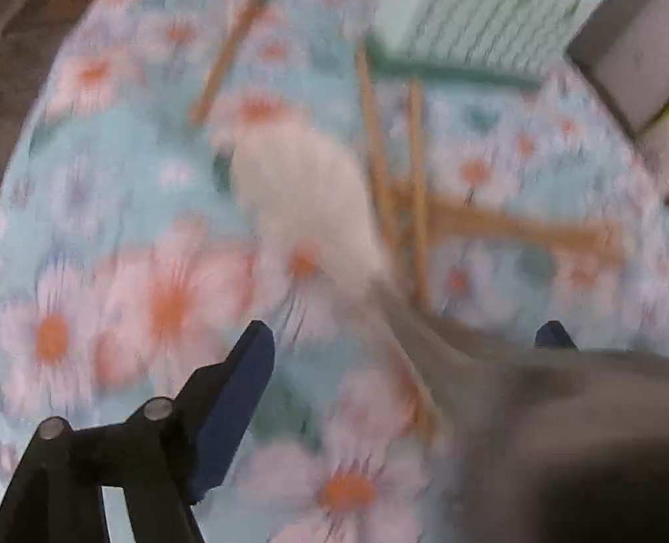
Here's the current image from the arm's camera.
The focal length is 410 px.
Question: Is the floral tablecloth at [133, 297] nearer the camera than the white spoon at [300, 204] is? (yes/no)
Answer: yes

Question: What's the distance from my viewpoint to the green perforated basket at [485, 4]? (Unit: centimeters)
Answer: 22.2cm

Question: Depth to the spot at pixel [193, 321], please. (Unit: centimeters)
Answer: 14.9cm

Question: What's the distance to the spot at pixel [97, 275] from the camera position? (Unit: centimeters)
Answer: 14.7cm

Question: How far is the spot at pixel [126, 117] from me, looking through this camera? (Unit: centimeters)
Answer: 18.2cm

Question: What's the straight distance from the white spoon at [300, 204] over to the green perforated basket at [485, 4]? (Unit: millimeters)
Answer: 192mm

